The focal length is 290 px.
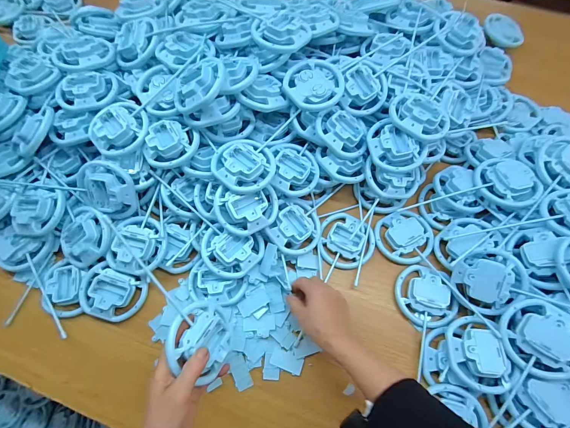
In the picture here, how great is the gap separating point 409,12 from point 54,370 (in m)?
0.93

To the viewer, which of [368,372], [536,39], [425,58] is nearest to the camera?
[368,372]

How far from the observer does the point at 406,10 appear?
2.058ft

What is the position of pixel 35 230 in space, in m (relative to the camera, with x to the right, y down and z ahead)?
(-0.432, 0.029, 0.509)

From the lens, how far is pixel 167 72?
548 millimetres

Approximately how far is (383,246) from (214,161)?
33.6cm

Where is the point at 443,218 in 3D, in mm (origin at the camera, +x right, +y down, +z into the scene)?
(304, 9, 557)

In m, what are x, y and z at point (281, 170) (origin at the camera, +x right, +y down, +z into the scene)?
(-0.006, -0.075, 0.512)

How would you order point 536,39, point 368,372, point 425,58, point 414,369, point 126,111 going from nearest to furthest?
point 368,372, point 414,369, point 126,111, point 425,58, point 536,39

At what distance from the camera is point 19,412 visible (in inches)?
34.24

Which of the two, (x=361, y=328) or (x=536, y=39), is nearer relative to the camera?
(x=361, y=328)

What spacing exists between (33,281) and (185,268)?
26.9 cm

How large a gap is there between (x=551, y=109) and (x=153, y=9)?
34.66 inches

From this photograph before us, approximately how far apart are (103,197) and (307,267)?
1.228 ft

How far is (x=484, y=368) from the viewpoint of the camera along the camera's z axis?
1.352 feet

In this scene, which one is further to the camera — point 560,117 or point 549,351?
point 560,117

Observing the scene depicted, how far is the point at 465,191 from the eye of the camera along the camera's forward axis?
525 millimetres

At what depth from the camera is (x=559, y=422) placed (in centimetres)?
39.2

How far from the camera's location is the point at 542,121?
63.8cm

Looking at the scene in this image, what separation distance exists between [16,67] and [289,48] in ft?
1.66

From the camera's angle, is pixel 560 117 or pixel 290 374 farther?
pixel 560 117

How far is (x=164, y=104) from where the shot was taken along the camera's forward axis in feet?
1.75

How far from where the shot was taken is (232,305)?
1.597 ft
